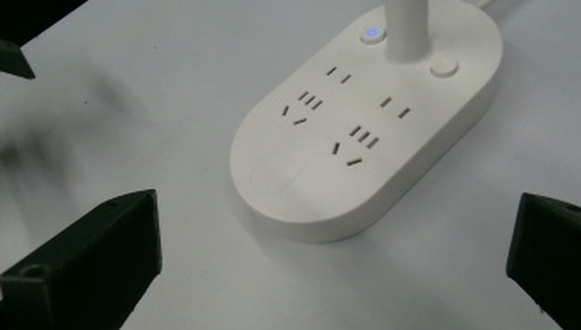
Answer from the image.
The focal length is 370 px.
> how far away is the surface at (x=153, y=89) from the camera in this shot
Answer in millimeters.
324 millimeters.
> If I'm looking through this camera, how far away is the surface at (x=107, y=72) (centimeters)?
35.9 centimeters.
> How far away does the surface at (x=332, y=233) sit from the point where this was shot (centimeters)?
18.8 centimeters.
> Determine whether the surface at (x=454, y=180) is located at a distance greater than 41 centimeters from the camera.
No.
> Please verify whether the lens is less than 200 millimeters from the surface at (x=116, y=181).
No.
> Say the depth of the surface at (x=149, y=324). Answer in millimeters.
209 millimeters.
